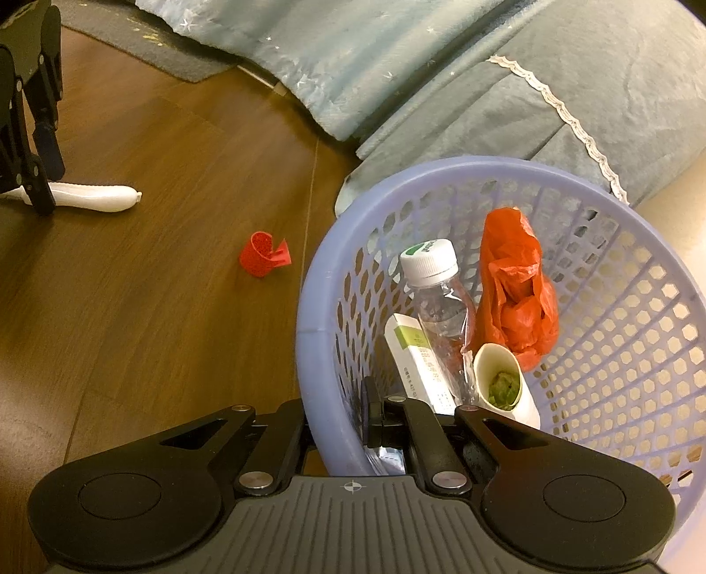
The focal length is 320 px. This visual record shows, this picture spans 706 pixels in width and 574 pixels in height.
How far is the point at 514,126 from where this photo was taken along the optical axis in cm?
35.6

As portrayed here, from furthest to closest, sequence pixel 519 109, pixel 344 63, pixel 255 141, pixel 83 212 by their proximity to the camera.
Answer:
1. pixel 344 63
2. pixel 255 141
3. pixel 519 109
4. pixel 83 212

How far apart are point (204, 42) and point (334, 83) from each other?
12.06 inches

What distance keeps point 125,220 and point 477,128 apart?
44.2 centimetres

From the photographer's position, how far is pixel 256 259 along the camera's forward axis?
292mm

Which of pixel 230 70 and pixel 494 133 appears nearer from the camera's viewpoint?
pixel 494 133

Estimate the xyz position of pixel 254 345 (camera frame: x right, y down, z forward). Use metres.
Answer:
(-0.083, 0.039, 0.272)

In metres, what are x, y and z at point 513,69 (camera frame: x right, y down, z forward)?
(0.242, -0.342, 0.339)

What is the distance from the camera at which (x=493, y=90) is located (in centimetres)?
36.0

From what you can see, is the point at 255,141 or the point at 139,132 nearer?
the point at 139,132

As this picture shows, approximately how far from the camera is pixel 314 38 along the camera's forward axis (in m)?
0.54

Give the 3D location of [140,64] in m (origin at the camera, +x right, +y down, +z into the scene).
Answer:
(-0.358, -0.402, 0.349)

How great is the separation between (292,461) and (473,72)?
1.824ft

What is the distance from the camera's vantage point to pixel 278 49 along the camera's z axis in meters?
0.56

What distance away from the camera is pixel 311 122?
646mm

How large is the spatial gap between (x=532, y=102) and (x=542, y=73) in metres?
0.06

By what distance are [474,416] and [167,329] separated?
222mm

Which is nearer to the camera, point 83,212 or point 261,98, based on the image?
point 83,212

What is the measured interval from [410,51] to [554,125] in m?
0.34

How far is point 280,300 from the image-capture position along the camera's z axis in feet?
1.04

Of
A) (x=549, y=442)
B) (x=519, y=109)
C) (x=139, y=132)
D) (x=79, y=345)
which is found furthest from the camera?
(x=519, y=109)

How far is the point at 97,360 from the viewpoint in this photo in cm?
16.6

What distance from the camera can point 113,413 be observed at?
158 mm
